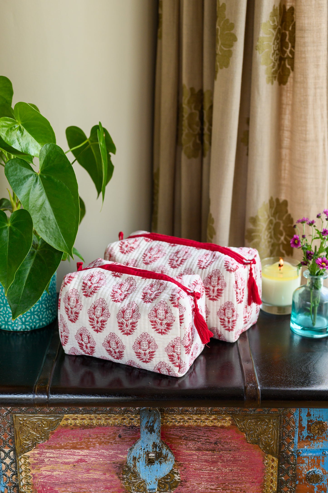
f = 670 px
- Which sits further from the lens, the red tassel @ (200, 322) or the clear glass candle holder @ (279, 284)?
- the clear glass candle holder
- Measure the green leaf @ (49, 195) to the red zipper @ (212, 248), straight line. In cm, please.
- 28.9cm
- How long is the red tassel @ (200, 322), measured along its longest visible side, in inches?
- 2.9in
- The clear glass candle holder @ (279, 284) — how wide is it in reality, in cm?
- 6.0cm
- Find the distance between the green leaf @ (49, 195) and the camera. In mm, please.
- 858mm
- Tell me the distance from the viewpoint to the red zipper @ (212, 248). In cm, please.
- 103.0cm
